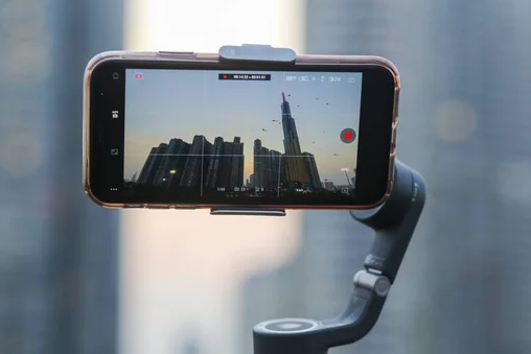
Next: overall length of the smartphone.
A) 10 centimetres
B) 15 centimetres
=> B) 15 centimetres
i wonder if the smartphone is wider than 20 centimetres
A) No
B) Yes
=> A) No
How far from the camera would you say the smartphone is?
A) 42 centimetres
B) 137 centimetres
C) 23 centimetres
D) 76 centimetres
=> A) 42 centimetres
